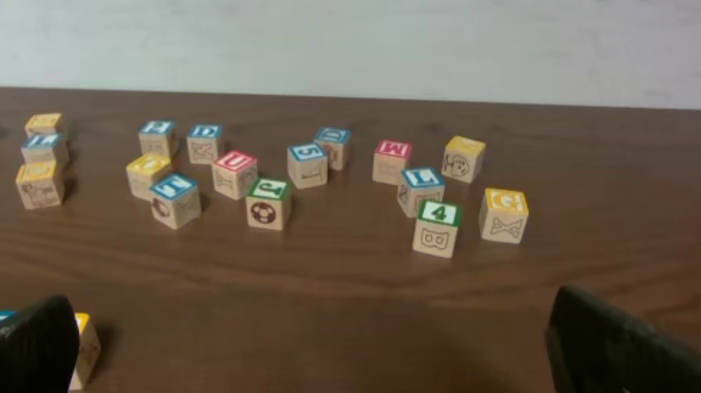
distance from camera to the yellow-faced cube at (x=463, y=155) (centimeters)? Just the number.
43.9

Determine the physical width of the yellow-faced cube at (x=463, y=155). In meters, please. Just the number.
0.035

